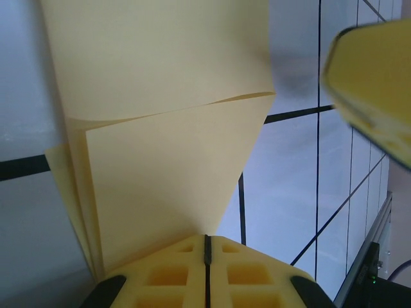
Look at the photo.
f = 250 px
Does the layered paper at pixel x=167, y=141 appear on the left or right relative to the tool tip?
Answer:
left
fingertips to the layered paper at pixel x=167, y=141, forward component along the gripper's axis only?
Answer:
0.9 cm
